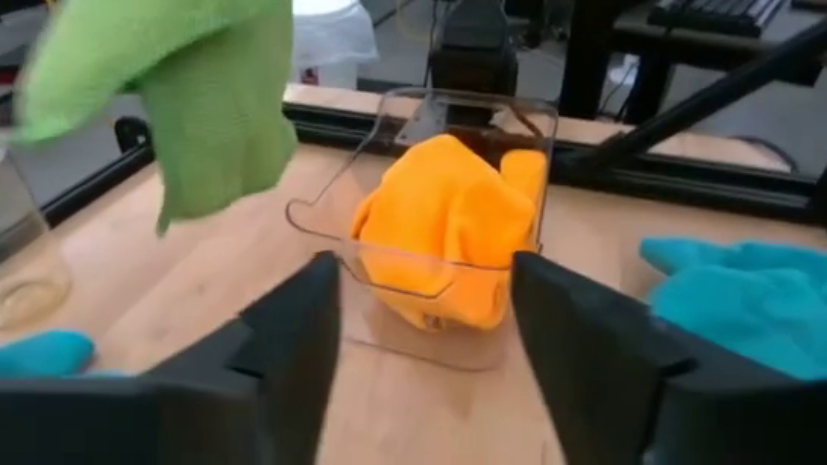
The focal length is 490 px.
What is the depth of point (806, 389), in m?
0.04
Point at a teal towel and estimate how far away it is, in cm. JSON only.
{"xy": [53, 353], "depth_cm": 33.6}
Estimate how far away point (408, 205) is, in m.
0.39
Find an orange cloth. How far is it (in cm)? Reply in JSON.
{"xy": [448, 213], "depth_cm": 38.2}
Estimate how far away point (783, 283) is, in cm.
35.9
